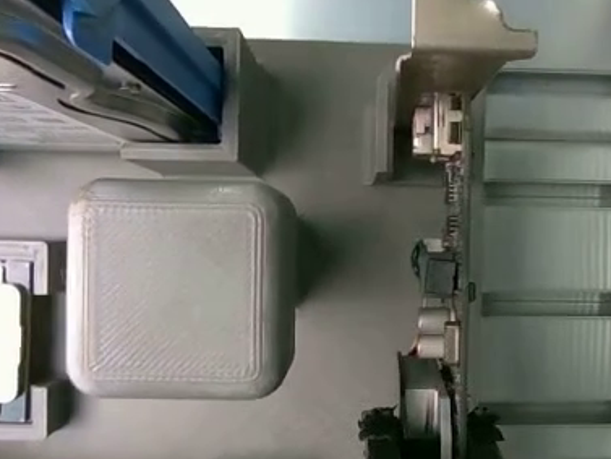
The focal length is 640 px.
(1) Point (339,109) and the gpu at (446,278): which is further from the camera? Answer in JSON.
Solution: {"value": "point (339,109)"}
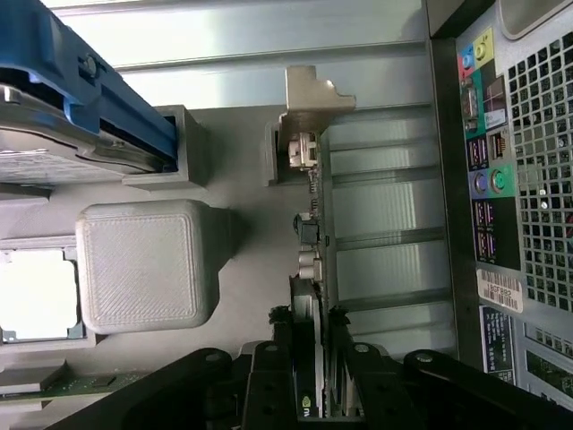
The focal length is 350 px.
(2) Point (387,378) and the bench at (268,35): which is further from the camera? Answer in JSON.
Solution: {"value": "bench at (268,35)"}
